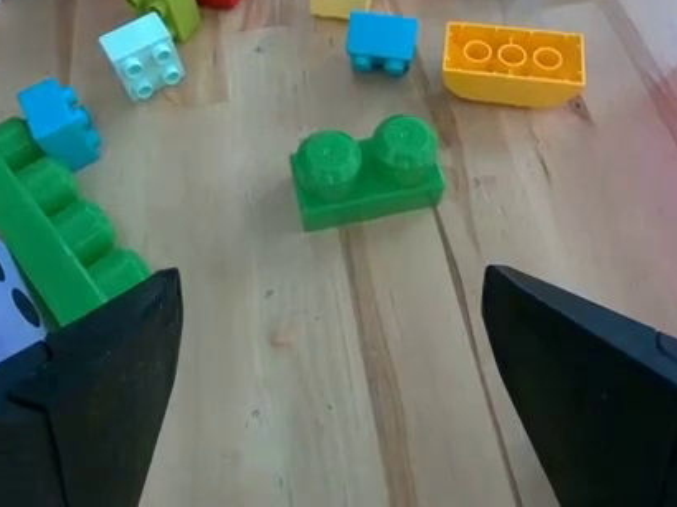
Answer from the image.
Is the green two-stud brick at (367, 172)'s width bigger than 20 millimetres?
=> Yes.
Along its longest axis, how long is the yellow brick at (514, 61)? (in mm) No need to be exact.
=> 65 millimetres.
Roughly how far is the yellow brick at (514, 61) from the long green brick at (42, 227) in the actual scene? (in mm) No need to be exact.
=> 225 millimetres.
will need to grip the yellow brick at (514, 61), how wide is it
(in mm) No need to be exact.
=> 37 millimetres.
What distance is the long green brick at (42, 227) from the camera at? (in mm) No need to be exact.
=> 220 millimetres.
